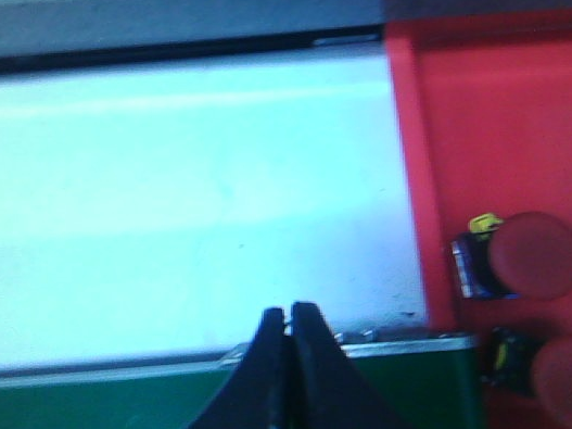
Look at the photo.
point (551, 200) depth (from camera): 12 inches
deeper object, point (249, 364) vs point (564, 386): point (564, 386)
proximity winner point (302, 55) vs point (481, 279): point (481, 279)
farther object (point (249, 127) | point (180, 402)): point (249, 127)
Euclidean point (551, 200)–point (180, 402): 9 inches
